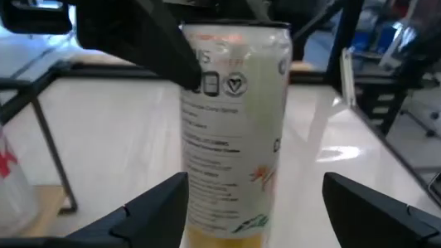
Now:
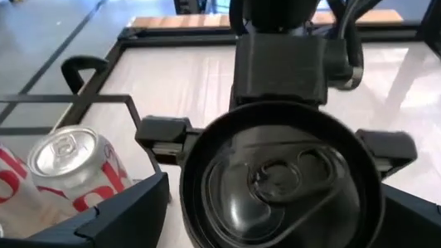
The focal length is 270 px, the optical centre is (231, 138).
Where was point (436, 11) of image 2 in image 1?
[335, 62]
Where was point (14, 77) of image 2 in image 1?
out of view
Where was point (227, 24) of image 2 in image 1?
hidden
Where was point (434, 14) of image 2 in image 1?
[334, 65]
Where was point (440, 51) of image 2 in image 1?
[341, 92]
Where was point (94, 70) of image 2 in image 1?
[15, 91]
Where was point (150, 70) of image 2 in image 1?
[79, 97]
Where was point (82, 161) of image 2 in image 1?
out of view
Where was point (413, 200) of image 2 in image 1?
on the gripper
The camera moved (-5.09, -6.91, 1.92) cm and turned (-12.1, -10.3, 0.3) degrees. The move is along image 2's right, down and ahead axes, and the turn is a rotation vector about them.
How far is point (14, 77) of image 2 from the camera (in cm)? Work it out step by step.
Match in image 1: out of view, so can't triangulate
Depth ~ 206.7 cm
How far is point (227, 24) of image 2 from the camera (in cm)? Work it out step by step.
Match in image 1: hidden, so can't triangulate
Depth ~ 72.7 cm
